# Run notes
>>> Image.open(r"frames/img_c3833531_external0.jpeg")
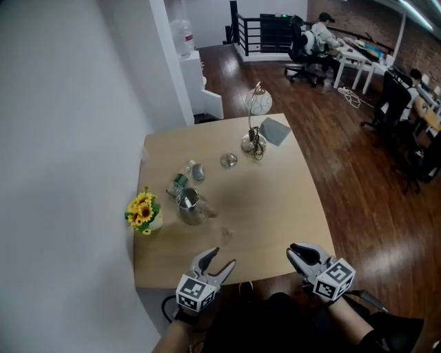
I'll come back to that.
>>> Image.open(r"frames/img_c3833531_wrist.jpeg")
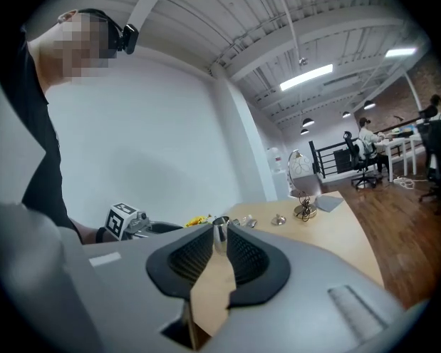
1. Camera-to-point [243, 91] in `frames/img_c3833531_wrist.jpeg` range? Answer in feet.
Around 7.5 ft.
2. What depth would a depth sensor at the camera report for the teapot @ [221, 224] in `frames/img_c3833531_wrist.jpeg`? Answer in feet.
Around 1.6 ft.
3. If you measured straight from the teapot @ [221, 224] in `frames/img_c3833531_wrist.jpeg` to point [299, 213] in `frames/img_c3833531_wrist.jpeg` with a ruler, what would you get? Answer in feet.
Around 1.6 ft.
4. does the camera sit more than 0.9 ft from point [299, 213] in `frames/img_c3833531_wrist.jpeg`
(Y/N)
Y.
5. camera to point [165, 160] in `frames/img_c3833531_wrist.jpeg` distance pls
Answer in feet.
Around 2.5 ft.
